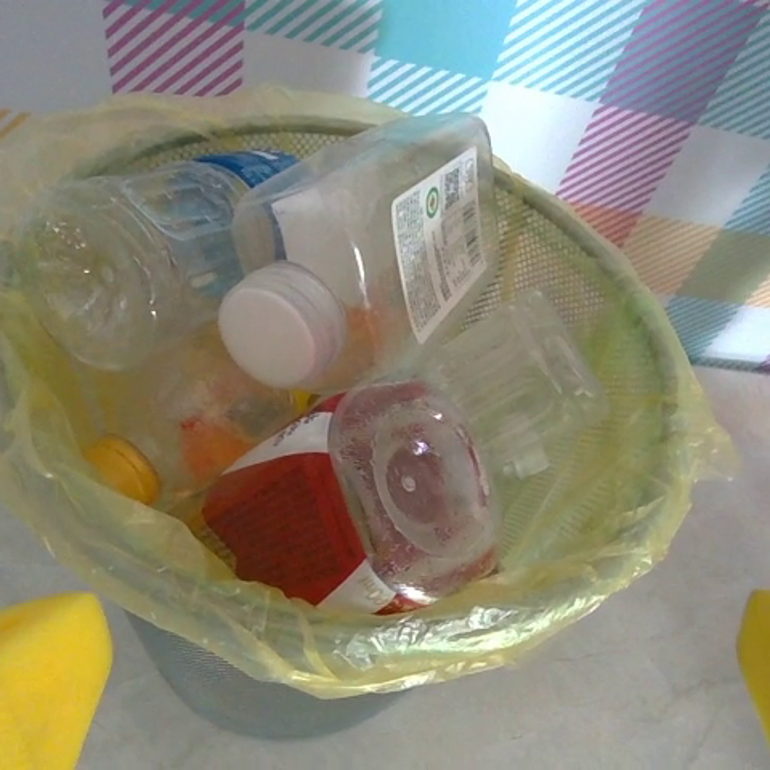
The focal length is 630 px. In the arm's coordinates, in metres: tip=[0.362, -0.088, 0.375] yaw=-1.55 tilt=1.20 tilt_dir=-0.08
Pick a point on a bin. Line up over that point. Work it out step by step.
Bin: pixel (668, 464)
Where the gripper would land: below the image
Error right in the image ~ 0.109 m
Error up in the image ~ 0.093 m
Image right, in the arm's axes = (cos(yaw), sin(yaw)) = (cos(-1.55), sin(-1.55)) = (0.021, -1.000)
Image up, in the arm's axes = (-sin(yaw), cos(yaw)) = (1.000, 0.021)
Move = error right * image right + error up * image up = 0.109 * (0.021, -1.000) + 0.093 * (1.000, 0.021) = (0.095, -0.107) m
Target = tip + move = (0.362, -0.088) + (0.095, -0.107) = (0.457, -0.195) m
Length of the move = sqrt(0.095**2 + (-0.107)**2) = 0.143 m
Lined up before the move (within 0.02 m)? 0.143 >= 0.02, so no
